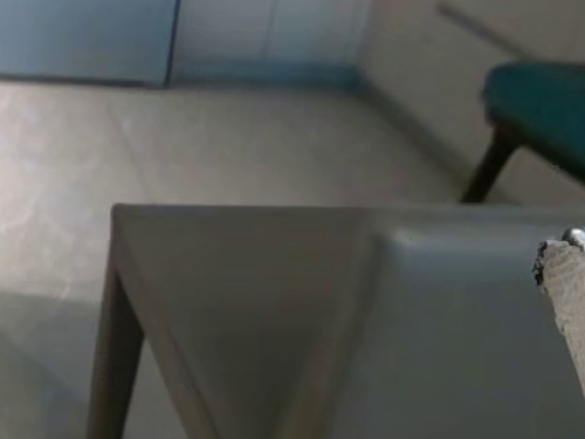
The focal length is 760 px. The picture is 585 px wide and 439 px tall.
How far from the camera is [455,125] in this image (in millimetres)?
2404

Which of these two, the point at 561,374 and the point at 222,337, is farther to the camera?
the point at 222,337

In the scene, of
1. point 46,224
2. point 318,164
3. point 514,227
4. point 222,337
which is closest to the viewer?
point 514,227

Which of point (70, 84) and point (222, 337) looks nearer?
point (222, 337)

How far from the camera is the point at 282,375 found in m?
0.554

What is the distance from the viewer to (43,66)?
7.834ft

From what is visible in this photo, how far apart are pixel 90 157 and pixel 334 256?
57.61 inches

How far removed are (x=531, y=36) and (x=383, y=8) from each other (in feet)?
2.488

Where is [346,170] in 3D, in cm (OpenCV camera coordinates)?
(15.1, -14.1, 232.5)

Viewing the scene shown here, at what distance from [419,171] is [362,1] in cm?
74.7

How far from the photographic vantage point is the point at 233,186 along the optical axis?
2069 millimetres

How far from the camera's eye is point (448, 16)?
243.8cm

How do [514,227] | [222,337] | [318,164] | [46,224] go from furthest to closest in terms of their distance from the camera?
[318,164], [46,224], [222,337], [514,227]

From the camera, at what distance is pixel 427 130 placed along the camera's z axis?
252.4 centimetres

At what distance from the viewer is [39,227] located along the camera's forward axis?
167.2cm

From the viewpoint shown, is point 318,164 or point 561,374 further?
point 318,164

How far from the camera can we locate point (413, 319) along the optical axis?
1.052 ft

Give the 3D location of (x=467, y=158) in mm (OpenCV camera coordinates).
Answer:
(501, -172, 2347)

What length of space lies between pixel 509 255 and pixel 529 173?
187.3cm

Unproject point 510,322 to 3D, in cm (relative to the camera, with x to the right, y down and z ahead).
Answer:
(9.3, 4.6, 34.3)

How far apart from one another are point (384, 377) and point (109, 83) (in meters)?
2.304

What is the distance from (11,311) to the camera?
1.398m

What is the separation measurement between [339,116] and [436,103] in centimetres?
33.8
